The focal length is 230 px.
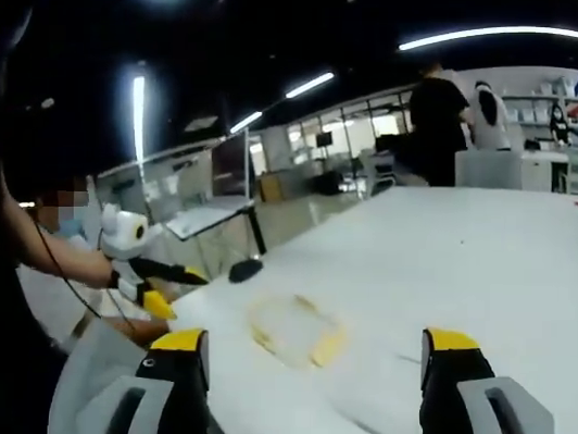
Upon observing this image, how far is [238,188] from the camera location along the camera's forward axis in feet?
2.453

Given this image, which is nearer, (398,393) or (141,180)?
(398,393)

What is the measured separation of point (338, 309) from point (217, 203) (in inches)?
25.44

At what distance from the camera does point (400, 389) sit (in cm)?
18.2

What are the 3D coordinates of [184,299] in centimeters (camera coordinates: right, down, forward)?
(-27.3, 20.7, 51.9)

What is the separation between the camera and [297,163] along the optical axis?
5.322 meters

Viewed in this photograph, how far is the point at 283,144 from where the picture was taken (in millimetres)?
5389

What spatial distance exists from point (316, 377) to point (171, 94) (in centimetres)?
424.9

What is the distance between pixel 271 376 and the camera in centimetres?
25.6

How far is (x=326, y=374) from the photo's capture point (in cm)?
24.1

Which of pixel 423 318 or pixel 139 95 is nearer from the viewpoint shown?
pixel 423 318

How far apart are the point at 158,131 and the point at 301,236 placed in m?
4.821

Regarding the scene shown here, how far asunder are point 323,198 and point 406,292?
4347 mm

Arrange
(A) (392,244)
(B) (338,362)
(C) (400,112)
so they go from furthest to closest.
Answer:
1. (C) (400,112)
2. (A) (392,244)
3. (B) (338,362)

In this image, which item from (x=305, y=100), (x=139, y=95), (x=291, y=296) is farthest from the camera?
(x=305, y=100)

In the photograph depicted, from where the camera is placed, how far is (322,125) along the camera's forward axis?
5.116 m

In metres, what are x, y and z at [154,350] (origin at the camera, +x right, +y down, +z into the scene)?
(-0.062, 0.058, 0.077)

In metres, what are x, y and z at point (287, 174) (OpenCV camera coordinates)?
(-0.042, -0.903, 4.859)

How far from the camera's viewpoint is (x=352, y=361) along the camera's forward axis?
0.250 meters

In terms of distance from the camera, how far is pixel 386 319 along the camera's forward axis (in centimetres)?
30.6

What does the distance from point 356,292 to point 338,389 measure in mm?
209

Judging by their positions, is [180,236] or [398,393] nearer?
[398,393]

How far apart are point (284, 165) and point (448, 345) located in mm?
5536
